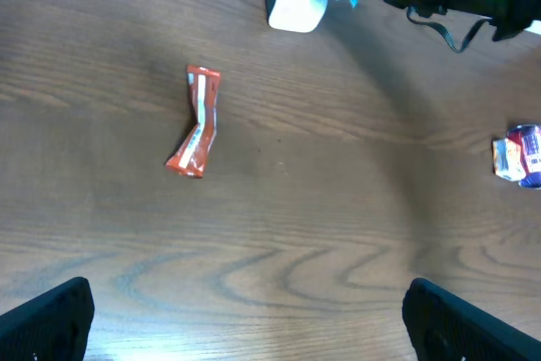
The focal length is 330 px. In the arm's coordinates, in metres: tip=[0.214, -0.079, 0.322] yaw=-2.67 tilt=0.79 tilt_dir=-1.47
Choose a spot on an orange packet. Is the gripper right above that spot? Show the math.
Orange packet: pixel (188, 160)
Where the gripper would land: (152, 276)
Error right in the image ≈ 0.032 m
Error up in the image ≈ 0.147 m
Image right, in the arm's axes = (cos(yaw), sin(yaw)) = (cos(-2.67), sin(-2.67)) = (-0.891, -0.454)
Image up, in the arm's axes = (-sin(yaw), cos(yaw)) = (0.454, -0.891)
Move = error right * image right + error up * image up = 0.032 * (-0.891, -0.454) + 0.147 * (0.454, -0.891) = (0.038, -0.146) m
Target = tip + move = (0.214, -0.079) + (0.038, -0.146) = (0.252, -0.225) m
Length of the move = sqrt(0.038^2 + (-0.146)^2) = 0.151 m
Lined up (within 0.02 m)? 0.151 >= 0.02, so no
